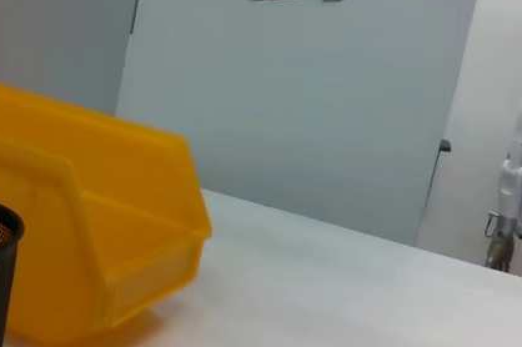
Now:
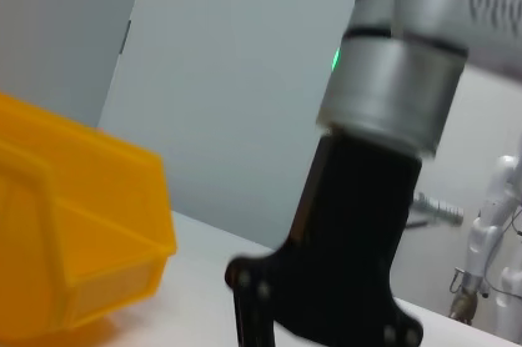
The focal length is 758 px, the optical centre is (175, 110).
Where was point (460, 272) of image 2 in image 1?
[493, 216]
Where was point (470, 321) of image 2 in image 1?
[508, 264]
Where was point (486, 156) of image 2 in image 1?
[507, 97]
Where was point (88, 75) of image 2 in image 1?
[100, 60]
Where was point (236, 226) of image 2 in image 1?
[267, 197]
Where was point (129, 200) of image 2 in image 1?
[157, 186]
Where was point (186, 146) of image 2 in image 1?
[208, 121]
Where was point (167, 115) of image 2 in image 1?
[185, 91]
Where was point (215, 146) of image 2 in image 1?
[237, 118]
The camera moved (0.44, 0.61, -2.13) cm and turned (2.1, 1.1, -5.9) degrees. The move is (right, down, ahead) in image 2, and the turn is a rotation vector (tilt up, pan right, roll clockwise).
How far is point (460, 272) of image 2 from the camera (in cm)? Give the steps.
In image 1: (493, 216)
Lens distortion: small
Corrected for the turn = (493, 216) rotated by (-2.1, -1.1, 5.9) degrees = (464, 275)
Parallax in x = 464 − 460 = 4 px, too small to triangulate
Estimated depth ≈ 234.2 cm
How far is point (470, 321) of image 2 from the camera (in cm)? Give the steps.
In image 1: (508, 264)
Lens distortion: small
Corrected for the turn = (508, 264) rotated by (-2.1, -1.1, 5.9) degrees = (475, 325)
Parallax in x = 475 − 470 = 5 px, too small to triangulate
Estimated depth ≈ 227.4 cm
